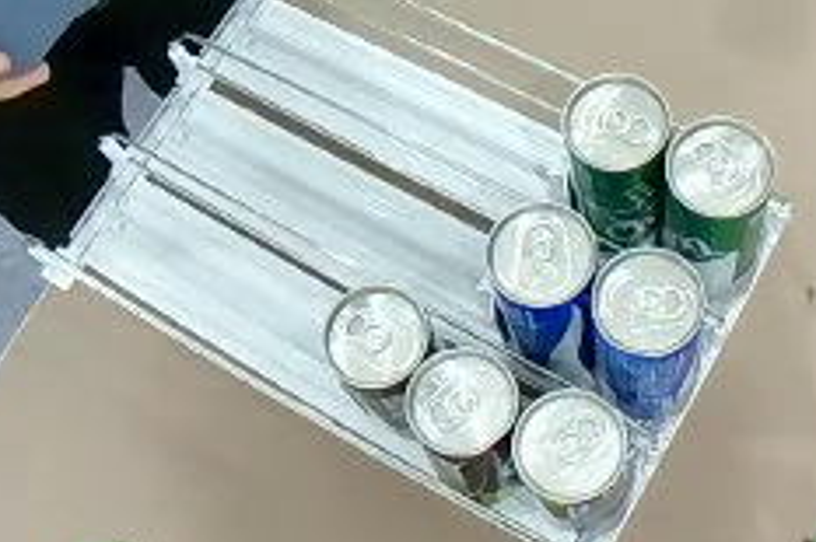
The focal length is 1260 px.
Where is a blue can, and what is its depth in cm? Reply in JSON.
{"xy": [653, 288], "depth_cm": 56.1}
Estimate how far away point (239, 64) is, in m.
0.793
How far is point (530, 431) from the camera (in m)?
0.557
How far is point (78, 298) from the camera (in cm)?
74.8
